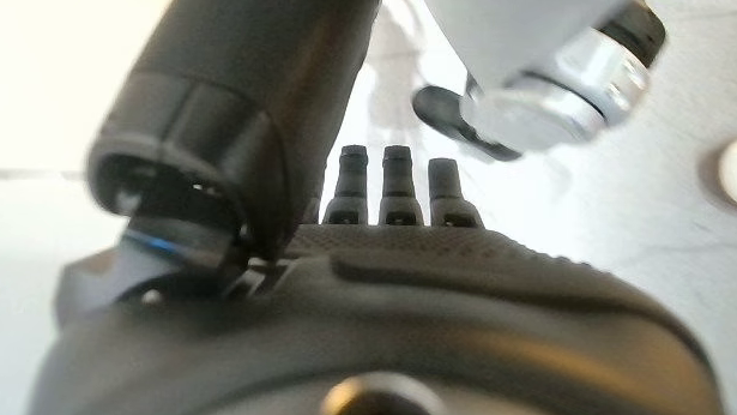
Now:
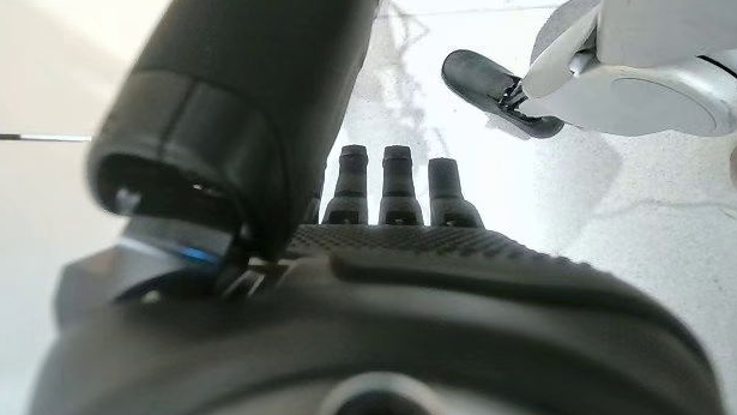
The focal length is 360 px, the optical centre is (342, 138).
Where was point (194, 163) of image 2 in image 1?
on the gripper
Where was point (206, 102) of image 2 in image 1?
on the gripper
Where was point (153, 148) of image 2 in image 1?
on the gripper
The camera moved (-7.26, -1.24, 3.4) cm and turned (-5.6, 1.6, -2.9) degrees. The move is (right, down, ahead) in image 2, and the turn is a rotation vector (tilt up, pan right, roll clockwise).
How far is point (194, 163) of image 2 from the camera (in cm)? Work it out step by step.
Match in image 1: it moves with the camera, so can't triangulate
Depth: about 5.0 cm
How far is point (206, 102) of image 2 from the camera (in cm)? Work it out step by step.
Match in image 1: it moves with the camera, so can't triangulate
Depth: about 5.3 cm
